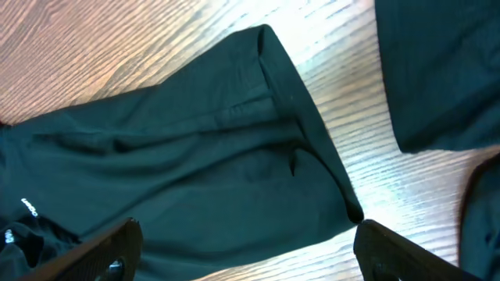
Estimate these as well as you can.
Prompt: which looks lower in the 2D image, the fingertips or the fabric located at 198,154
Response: the fingertips

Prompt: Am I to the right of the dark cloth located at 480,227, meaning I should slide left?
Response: no

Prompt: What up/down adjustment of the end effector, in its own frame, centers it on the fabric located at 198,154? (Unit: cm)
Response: down: 5.9 cm

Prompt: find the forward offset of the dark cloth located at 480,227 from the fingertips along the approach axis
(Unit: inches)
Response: approximately 4.1 in

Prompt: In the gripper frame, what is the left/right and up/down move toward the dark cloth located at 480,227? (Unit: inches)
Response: right: 8.3 in and down: 3.8 in

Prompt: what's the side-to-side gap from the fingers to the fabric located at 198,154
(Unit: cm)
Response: left: 5.5 cm

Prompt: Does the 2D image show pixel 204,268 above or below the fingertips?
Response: below

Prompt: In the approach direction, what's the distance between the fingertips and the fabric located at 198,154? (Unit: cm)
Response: approximately 17.3 cm

